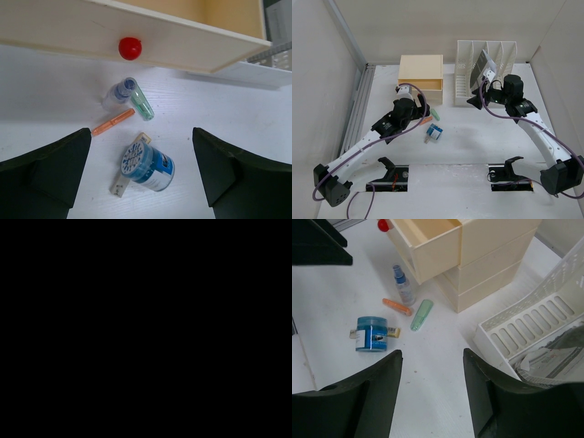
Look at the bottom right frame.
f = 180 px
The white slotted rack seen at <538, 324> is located 358 mm from the end effector's fingertips.
